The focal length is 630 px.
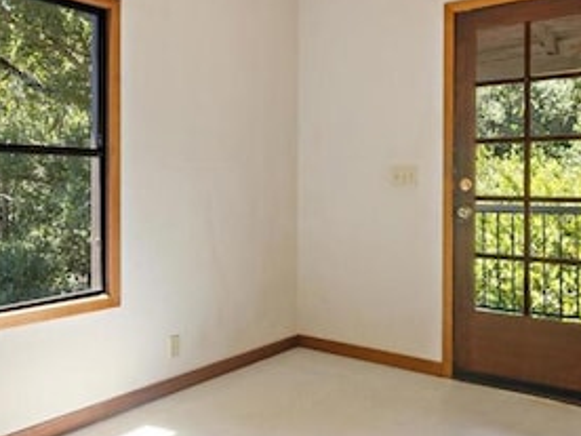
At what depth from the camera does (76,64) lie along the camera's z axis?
9.69 feet

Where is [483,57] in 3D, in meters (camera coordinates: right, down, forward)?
(1.10, -0.93, 3.69)

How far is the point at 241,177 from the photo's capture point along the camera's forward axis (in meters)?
3.95

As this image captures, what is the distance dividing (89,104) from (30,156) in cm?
44

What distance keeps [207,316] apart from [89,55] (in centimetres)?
162

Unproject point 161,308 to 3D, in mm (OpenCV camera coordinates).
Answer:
(-707, 483, 3407)

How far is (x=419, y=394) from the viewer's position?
360cm

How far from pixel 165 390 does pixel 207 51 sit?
1923mm

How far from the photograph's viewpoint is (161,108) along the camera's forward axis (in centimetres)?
334

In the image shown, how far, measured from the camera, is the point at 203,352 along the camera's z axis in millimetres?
3707

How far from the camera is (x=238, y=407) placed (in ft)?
10.9

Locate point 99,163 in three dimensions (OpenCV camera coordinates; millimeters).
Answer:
(-951, -274, 3073)

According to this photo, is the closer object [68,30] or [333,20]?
[68,30]

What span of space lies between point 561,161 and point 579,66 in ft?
1.66

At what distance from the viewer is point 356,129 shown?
4188 mm

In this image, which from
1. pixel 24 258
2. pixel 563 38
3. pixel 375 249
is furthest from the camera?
pixel 375 249

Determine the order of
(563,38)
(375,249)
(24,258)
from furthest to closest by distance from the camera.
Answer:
(375,249), (563,38), (24,258)

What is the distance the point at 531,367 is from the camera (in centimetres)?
364

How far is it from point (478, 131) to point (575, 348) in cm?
127

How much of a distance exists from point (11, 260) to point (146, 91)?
111 cm

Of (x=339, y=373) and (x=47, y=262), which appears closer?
(x=47, y=262)

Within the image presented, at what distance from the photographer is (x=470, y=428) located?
10.3 feet

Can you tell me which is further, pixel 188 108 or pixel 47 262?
pixel 188 108
